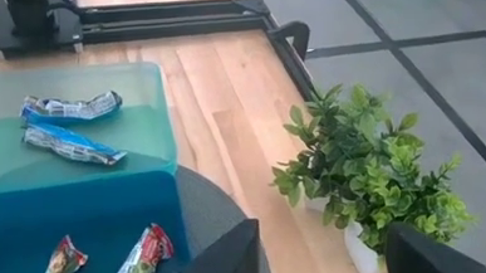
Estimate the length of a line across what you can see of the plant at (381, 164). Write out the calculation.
True size ~ 14.9 cm
Endpoints: (345, 227), (412, 112)
Apparent size = sqrt((412 - 345)**2 + (227 - 112)**2) = 133 px
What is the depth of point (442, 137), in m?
1.954
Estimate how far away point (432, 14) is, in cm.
270.1
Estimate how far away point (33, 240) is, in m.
0.433
